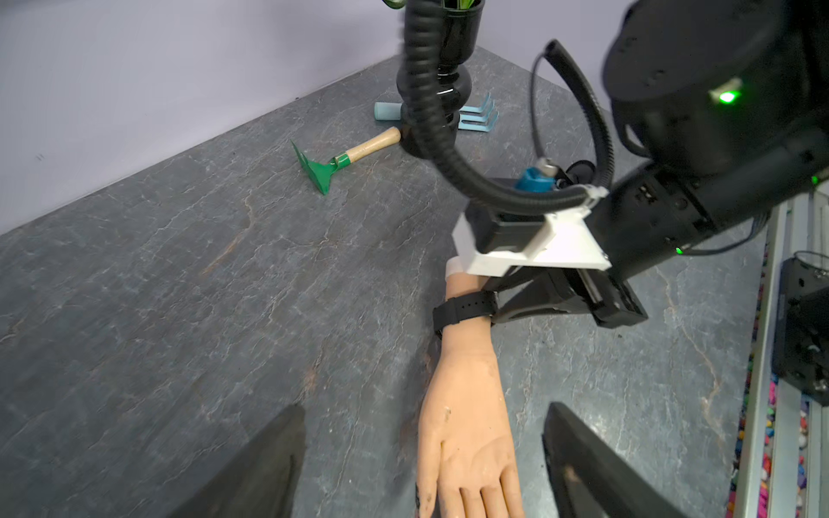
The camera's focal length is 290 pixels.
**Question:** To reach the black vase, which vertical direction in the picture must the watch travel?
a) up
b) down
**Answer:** a

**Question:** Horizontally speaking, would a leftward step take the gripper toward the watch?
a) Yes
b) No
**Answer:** b

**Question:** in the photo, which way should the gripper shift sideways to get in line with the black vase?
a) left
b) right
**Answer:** b

